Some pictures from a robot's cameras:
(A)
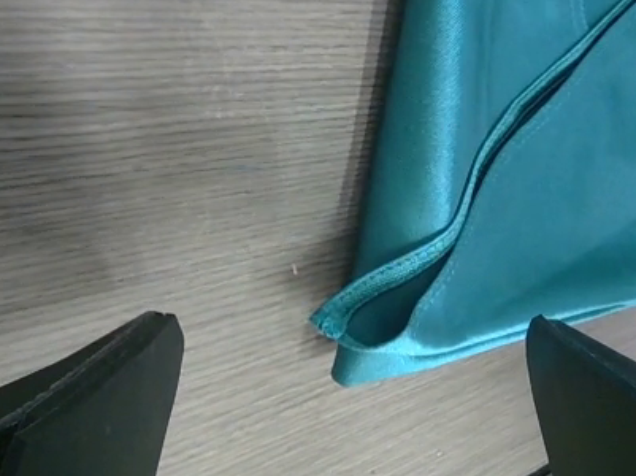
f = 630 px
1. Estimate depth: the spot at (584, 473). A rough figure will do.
around 108 mm
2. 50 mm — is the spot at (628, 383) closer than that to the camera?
no
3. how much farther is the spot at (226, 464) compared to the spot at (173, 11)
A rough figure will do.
around 65 mm
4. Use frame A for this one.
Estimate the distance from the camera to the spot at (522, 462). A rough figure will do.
around 343 mm
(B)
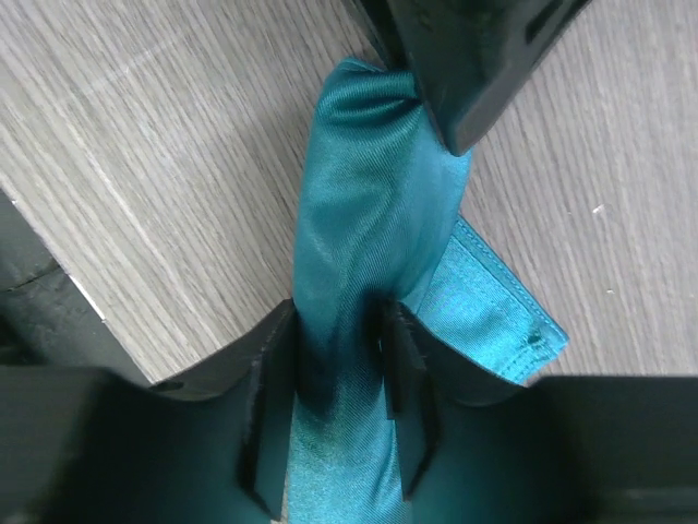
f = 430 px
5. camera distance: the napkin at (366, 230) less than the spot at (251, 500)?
no
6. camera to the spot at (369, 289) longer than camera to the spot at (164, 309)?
no
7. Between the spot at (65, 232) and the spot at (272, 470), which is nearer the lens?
the spot at (272, 470)
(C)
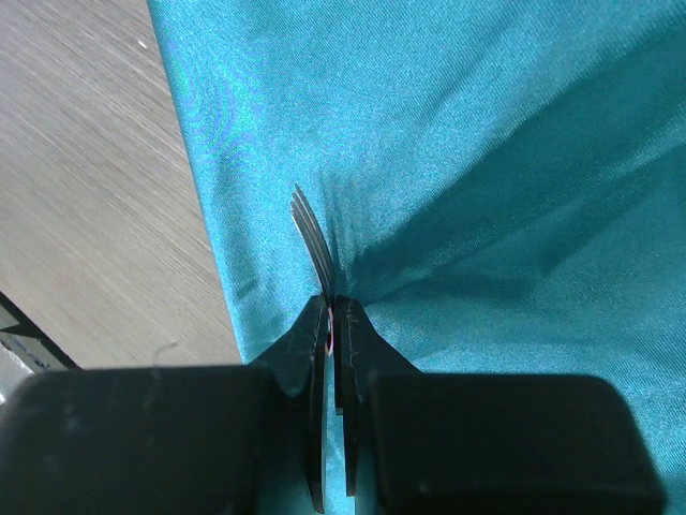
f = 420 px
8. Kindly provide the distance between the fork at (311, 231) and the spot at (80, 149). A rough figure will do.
around 149 mm
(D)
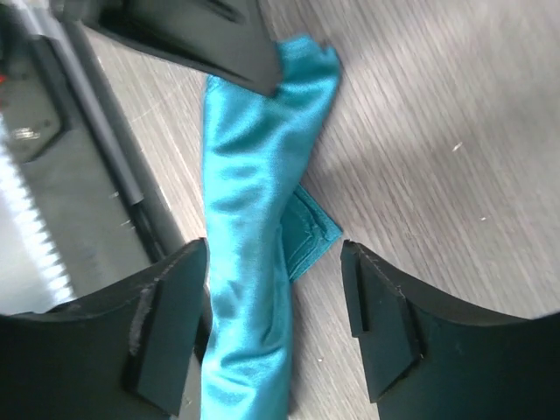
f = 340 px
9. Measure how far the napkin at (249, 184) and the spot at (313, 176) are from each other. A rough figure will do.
around 36 mm
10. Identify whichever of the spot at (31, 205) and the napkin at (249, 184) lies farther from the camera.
the spot at (31, 205)
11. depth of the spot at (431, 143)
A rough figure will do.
around 160 mm
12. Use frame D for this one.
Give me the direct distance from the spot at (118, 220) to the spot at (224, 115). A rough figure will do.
around 134 mm
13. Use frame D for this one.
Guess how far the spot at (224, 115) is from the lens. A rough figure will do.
around 171 mm
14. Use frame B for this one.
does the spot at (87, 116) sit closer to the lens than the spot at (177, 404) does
no
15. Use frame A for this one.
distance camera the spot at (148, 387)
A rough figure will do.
around 129 mm
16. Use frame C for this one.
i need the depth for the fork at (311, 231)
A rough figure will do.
around 147 mm
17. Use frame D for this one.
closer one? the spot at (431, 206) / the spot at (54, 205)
the spot at (431, 206)
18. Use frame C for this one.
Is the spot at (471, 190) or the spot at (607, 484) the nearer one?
the spot at (607, 484)
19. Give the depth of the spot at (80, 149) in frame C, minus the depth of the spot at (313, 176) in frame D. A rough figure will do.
28 mm
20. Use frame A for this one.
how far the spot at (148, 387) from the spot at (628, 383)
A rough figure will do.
around 91 mm
